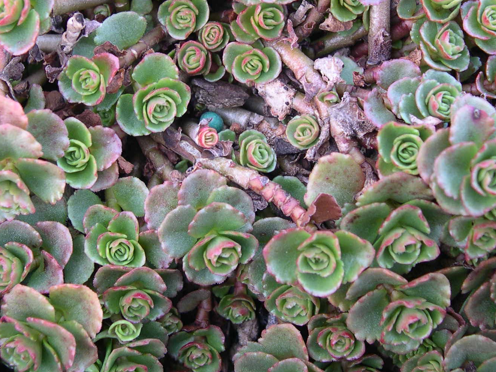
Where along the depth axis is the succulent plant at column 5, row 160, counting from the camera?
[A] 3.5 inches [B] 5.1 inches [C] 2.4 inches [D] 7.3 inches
[D] 7.3 inches
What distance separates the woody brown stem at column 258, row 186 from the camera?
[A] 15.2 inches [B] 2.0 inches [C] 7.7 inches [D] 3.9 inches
[C] 7.7 inches
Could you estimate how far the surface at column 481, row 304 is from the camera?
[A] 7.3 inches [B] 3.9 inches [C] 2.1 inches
[A] 7.3 inches
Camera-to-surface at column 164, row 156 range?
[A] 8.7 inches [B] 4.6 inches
[A] 8.7 inches
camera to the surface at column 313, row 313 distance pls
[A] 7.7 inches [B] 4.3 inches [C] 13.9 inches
[A] 7.7 inches
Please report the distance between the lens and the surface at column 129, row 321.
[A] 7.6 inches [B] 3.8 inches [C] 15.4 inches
[A] 7.6 inches
